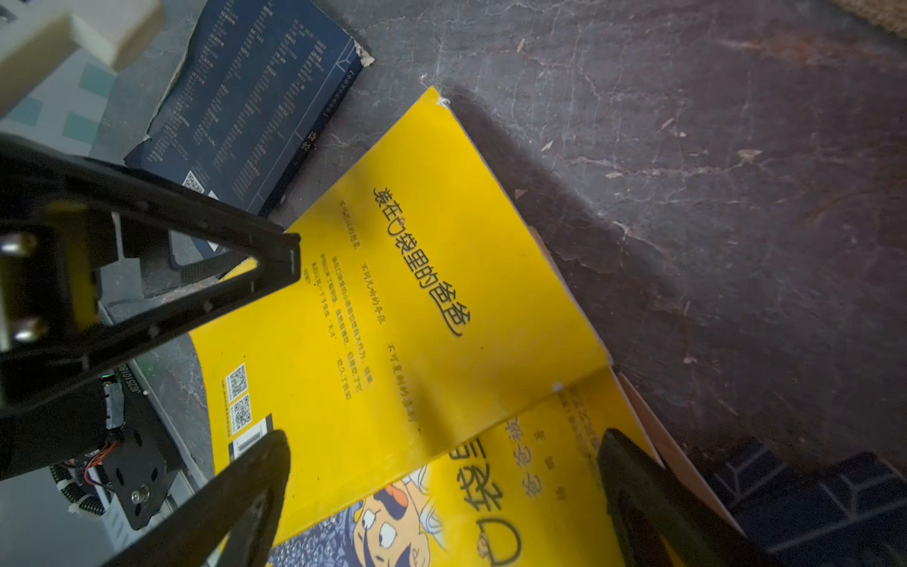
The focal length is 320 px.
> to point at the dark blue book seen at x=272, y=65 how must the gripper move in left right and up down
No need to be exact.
Left by 5 inches, up by 4 inches.
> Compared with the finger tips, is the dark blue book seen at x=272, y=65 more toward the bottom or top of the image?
Top.
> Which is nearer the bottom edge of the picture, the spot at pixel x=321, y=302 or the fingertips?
The fingertips.
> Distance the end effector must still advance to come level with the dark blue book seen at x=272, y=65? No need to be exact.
8 inches.
